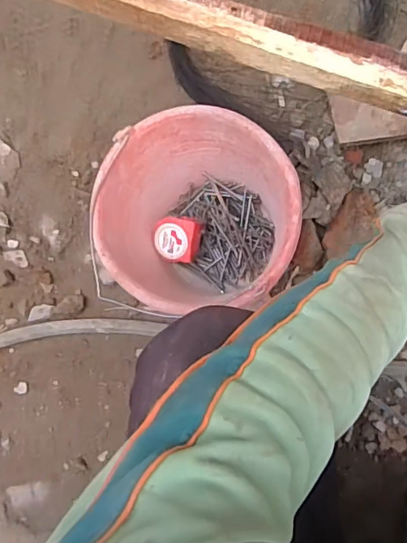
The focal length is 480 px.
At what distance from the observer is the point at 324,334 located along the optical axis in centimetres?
27.4

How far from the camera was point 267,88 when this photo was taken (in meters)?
0.759

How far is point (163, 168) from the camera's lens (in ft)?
2.225

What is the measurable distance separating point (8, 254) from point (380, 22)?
25.80 inches

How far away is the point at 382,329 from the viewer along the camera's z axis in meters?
0.292

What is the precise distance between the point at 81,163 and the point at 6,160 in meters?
0.107

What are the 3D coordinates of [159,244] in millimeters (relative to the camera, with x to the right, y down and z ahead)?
(-55, -33, 701)

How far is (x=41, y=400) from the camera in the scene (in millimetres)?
760

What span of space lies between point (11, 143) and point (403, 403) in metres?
0.701

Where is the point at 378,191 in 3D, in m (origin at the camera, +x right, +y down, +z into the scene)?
(0.261, -0.115, 0.698)

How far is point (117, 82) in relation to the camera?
80.7 centimetres

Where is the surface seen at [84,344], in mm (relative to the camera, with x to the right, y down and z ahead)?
(-172, 116, 763)

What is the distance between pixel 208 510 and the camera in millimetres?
199

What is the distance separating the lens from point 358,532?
63.4 centimetres

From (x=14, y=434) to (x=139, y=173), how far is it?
437 millimetres

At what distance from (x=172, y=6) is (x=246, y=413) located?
327 millimetres

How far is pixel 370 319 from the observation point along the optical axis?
288 millimetres
